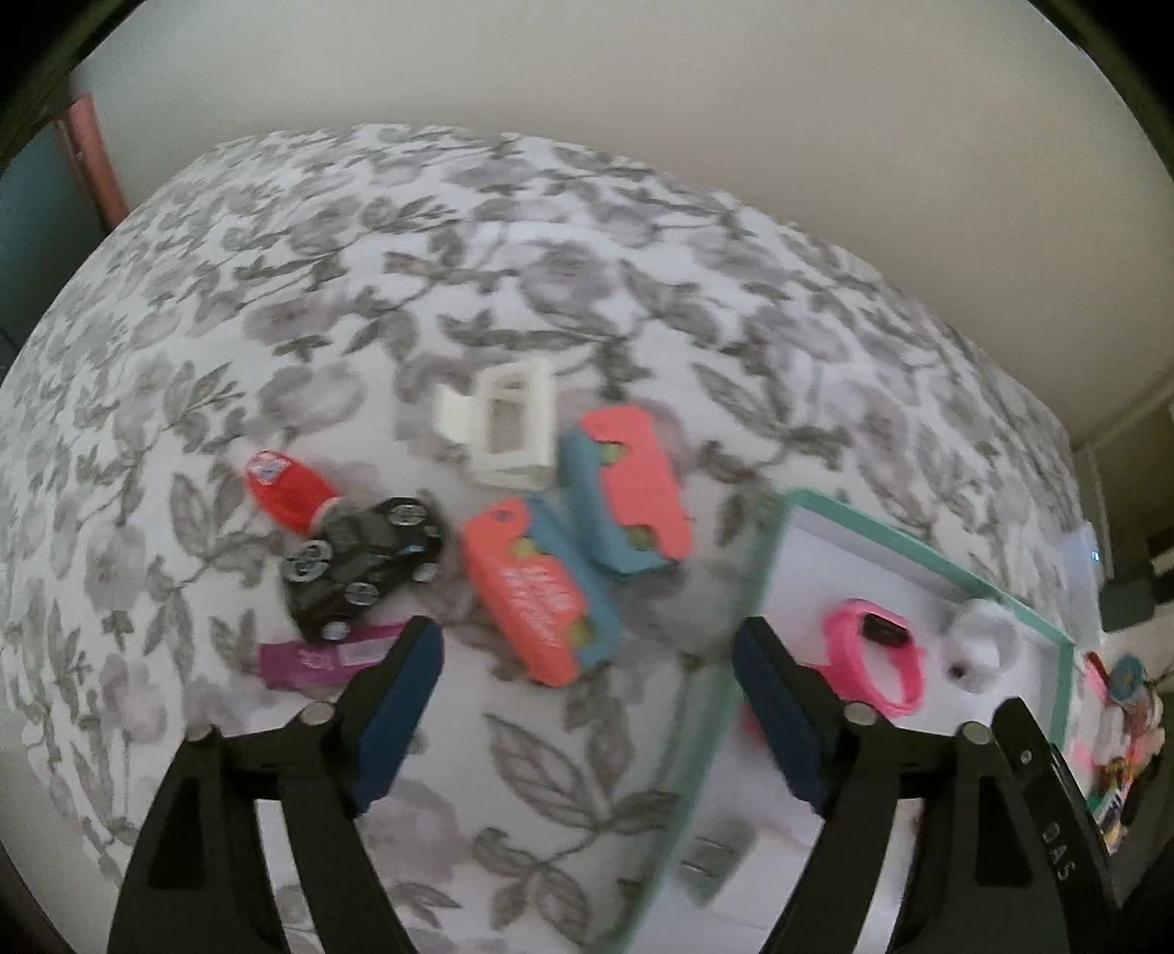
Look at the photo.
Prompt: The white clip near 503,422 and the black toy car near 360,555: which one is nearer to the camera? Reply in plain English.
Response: Of the white clip near 503,422 and the black toy car near 360,555, nearest the camera position is the black toy car.

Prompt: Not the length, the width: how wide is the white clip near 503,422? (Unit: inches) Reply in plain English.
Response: The width across the white clip near 503,422 works out to 1.9 inches.

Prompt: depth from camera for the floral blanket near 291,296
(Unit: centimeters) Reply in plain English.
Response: From the lens, the floral blanket near 291,296 is about 22.6 centimeters away.

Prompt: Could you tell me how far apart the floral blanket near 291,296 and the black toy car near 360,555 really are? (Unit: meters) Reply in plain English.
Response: The straight-line distance between the floral blanket near 291,296 and the black toy car near 360,555 is 0.207 meters.

